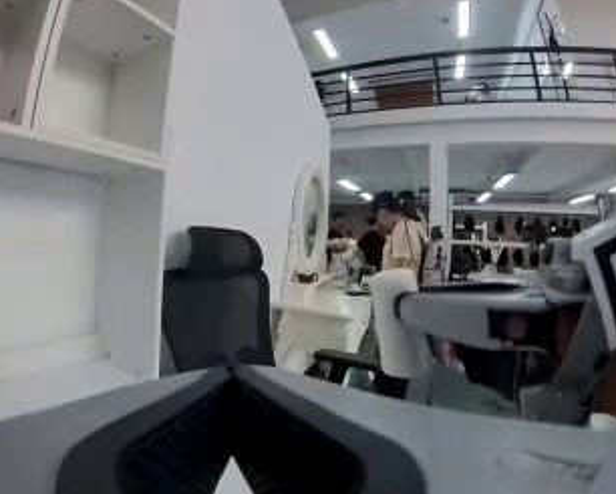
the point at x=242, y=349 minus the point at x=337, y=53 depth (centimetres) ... -428.0
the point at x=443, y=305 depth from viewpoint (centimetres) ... 20.9
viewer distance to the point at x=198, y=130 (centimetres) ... 97.1
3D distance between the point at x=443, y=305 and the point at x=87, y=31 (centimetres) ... 82.1
